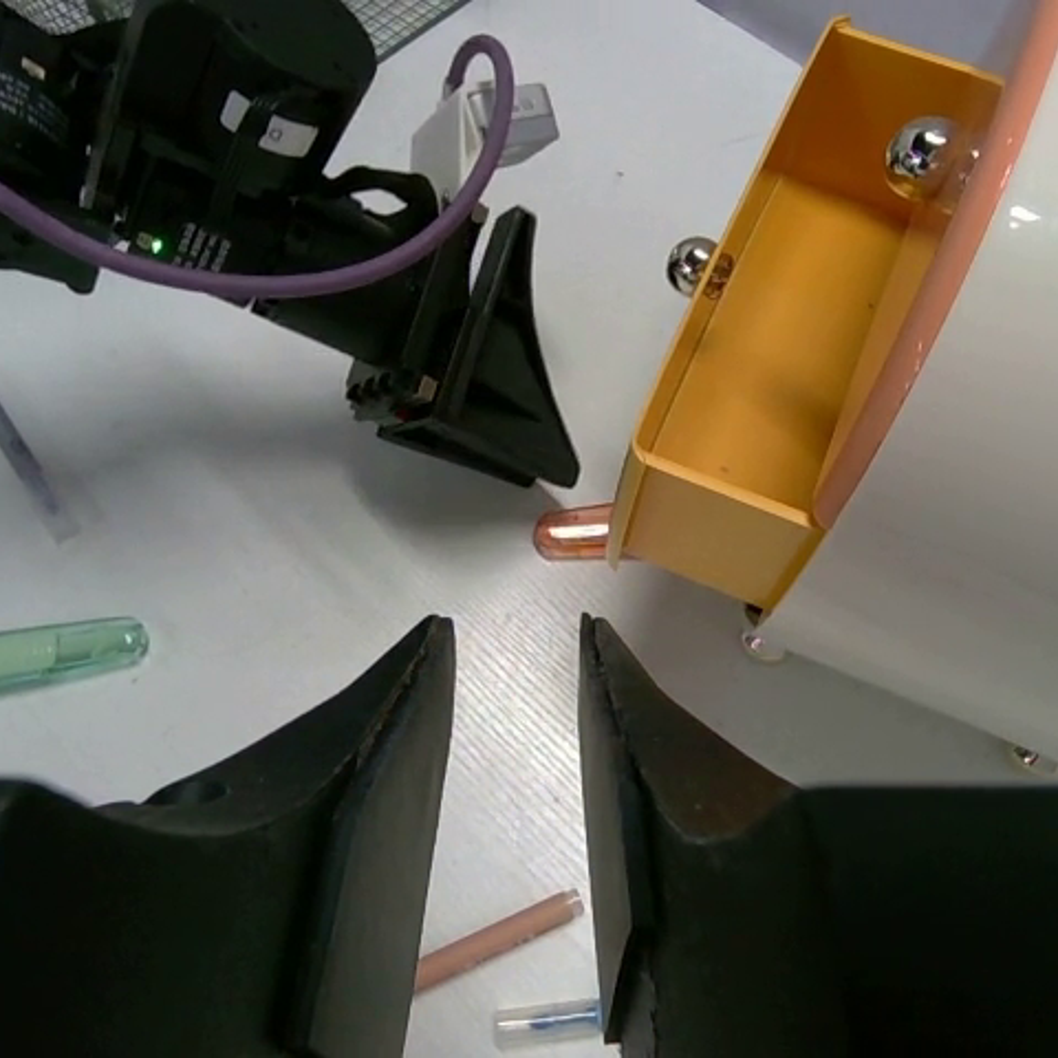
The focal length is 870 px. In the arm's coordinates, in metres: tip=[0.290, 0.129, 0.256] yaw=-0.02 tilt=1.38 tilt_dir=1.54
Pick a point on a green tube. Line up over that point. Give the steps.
Green tube: at (1, 662)
Where the gripper would land: (519, 854)
Gap right in the image ≈ -0.236 m
Gap up in the image ≈ 0.077 m
Image right, in the arm's axes = (cos(yaw), sin(yaw)) = (cos(-0.02), sin(-0.02)) = (1.000, -0.020)
Image up, in the arm's axes = (-sin(yaw), cos(yaw)) = (0.020, 1.000)
Move = gap right × image right + gap up × image up = -0.236 × (1.000, -0.020) + 0.077 × (0.020, 1.000) = (-0.234, 0.082) m
Goal = tip + move = (0.290, 0.129) + (-0.234, 0.082) = (0.056, 0.211) m
Distance to move = √((-0.234)² + 0.082²) = 0.248 m
Already lined up (within 0.02 m)? 0.248 ≥ 0.02, so no
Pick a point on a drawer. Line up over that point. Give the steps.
Drawer: at (823, 258)
Where the gripper would land: (519, 854)
Gap right in the image ≈ 0.124 m
Gap up in the image ≈ 0.223 m
Image right, in the arm's axes = (cos(yaw), sin(yaw)) = (cos(-0.02), sin(-0.02)) = (1.000, -0.020)
Image up, in the arm's axes = (-sin(yaw), cos(yaw)) = (0.020, 1.000)
Move = gap right × image right + gap up × image up = 0.124 × (1.000, -0.020) + 0.223 × (0.020, 1.000) = (0.128, 0.221) m
Goal = tip + move = (0.290, 0.129) + (0.128, 0.221) = (0.418, 0.350) m
Distance to move = √(0.128² + 0.221²) = 0.255 m
Already lined up (within 0.02 m)? 0.255 ≥ 0.02, so no
